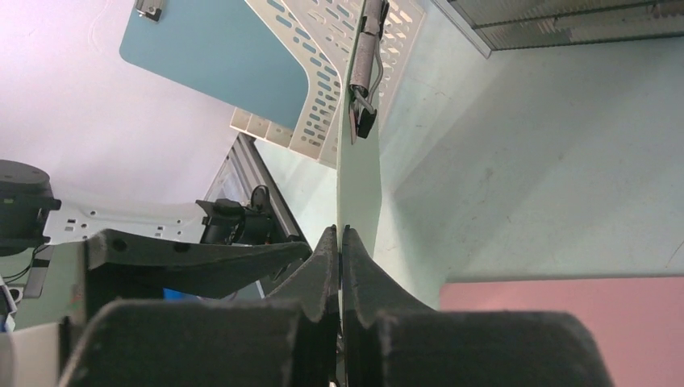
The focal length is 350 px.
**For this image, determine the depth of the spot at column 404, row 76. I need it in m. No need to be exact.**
0.50m

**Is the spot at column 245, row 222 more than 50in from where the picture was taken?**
no

